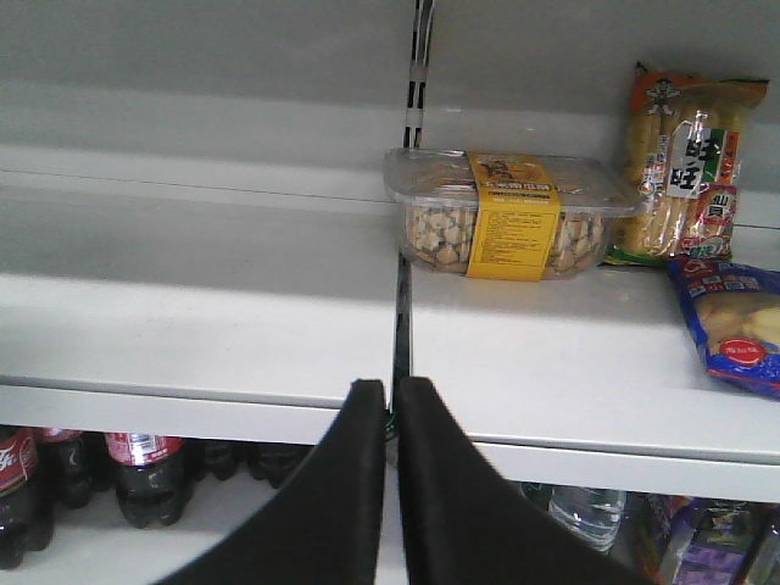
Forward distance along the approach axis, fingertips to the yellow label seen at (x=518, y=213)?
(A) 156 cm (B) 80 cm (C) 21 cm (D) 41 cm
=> (D) 41 cm
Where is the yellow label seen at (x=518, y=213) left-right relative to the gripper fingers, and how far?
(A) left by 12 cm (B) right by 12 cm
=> (B) right by 12 cm
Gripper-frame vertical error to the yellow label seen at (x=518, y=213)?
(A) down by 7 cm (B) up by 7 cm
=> (A) down by 7 cm
